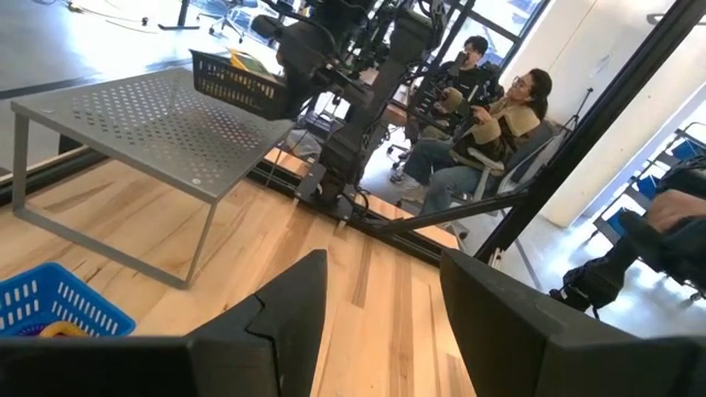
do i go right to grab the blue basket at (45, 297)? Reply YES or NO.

NO

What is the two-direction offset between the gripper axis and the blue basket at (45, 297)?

32.0 cm to the left, then 15.5 cm down

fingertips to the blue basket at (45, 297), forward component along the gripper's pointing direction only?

20.1 cm

